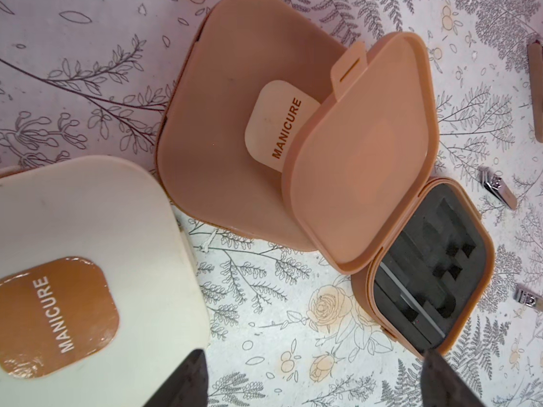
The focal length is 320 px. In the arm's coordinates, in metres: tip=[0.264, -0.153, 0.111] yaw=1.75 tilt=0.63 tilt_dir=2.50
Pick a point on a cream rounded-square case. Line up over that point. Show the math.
Cream rounded-square case: pixel (17, 289)
Where the gripper would land: (236, 262)
Error right in the image: about -0.086 m
Error up in the image: about 0.011 m (measured parallel to the ground, though from here the point appears below the landing spot)
Image right, in the arm's axes = (cos(yaw), sin(yaw)) = (cos(1.75), sin(1.75)) = (-0.178, 0.984)
Image up, in the arm's axes = (-sin(yaw), cos(yaw)) = (-0.984, -0.178)
Move = error right * image right + error up * image up = -0.086 * (-0.178, 0.984) + 0.011 * (-0.984, -0.178) = (0.004, -0.087) m
Goal = tip + move = (0.264, -0.153) + (0.004, -0.087) = (0.268, -0.240) m
Length of the move = sqrt(0.004^2 + (-0.087)^2) = 0.087 m
Lined up before moving (within 0.02 m)? 0.087 >= 0.02, so no
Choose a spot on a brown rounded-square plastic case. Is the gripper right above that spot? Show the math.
Brown rounded-square plastic case: pixel (433, 274)
Where the gripper would land: (236, 262)
Error right in the image: about 0.139 m
Error up in the image: about -0.024 m
Image right, in the arm's axes = (cos(yaw), sin(yaw)) = (cos(1.75), sin(1.75)) = (-0.178, 0.984)
Image up, in the arm's axes = (-sin(yaw), cos(yaw)) = (-0.984, -0.178)
Move = error right * image right + error up * image up = 0.139 * (-0.178, 0.984) + (-0.024) * (-0.984, -0.178) = (-0.001, 0.141) m
Goal = tip + move = (0.264, -0.153) + (-0.001, 0.141) = (0.263, -0.012) m
Length of the move = sqrt((-0.001)^2 + 0.141^2) = 0.141 m
Lined up (within 0.02 m)? 0.141 >= 0.02, so no
